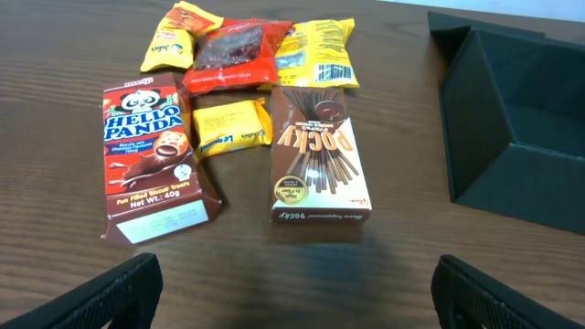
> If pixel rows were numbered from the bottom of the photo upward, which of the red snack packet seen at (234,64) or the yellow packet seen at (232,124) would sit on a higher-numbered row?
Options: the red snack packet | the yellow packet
the red snack packet
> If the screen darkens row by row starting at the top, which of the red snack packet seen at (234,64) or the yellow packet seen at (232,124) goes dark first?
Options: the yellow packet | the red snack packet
the red snack packet
